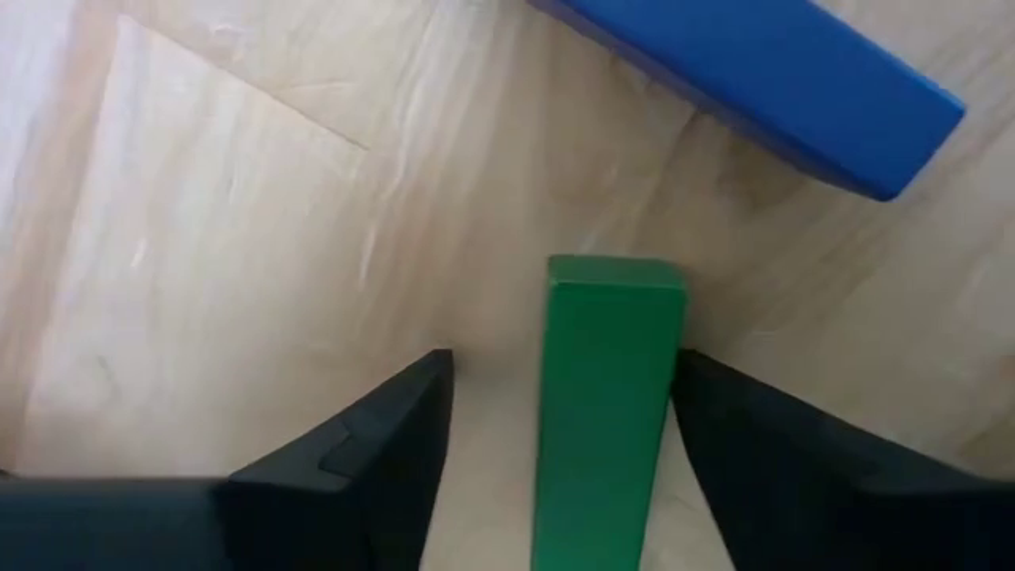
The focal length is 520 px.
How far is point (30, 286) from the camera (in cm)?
10.9
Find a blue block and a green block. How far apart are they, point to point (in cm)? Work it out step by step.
Blue block: at (762, 72), depth ~ 6.5 cm
Green block: at (608, 381), depth ~ 9.3 cm
Gap in the image plane ~ 4.6 cm
Depth gap = 9.3 - 6.5 = 2.8 cm
Total distance = sqrt(gap in the image plane**2 + depth gap**2) = sqrt(4.6**2 + 2.8**2) = 5.4 cm
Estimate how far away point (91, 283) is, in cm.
10.8
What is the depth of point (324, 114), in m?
0.092
